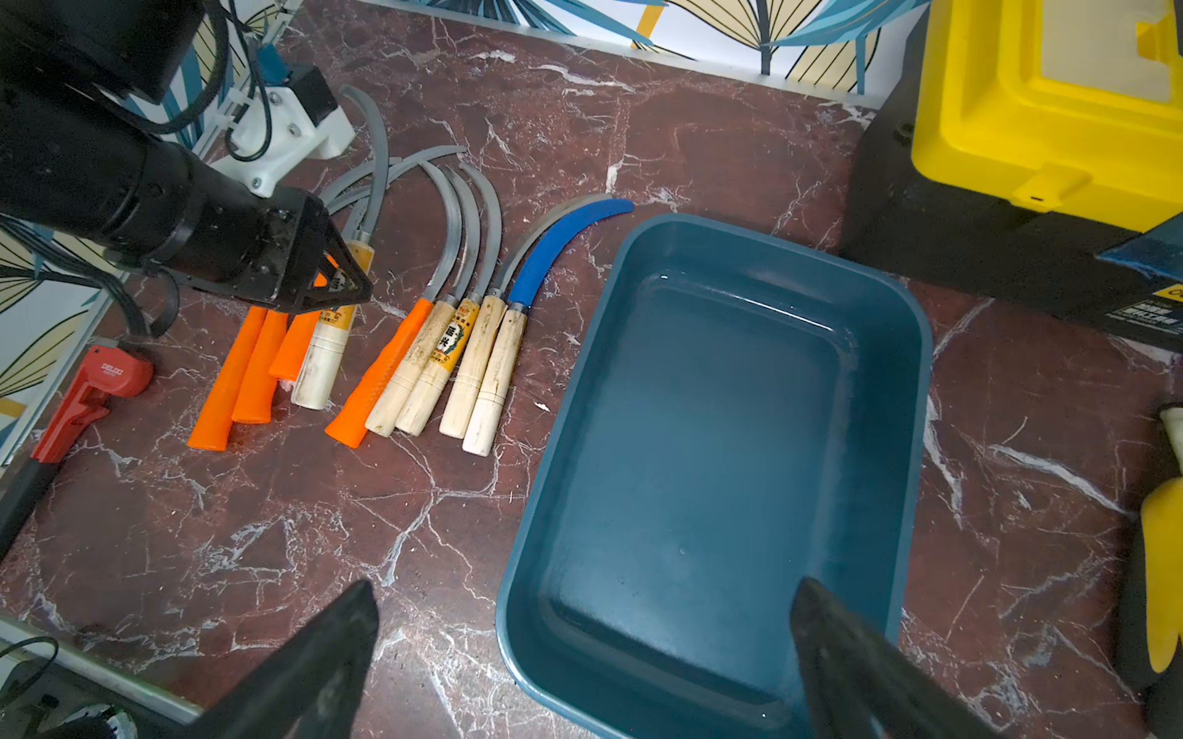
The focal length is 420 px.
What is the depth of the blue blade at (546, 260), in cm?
43.8
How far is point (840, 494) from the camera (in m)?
0.34
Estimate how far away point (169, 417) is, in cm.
39.9
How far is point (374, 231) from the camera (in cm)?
44.7
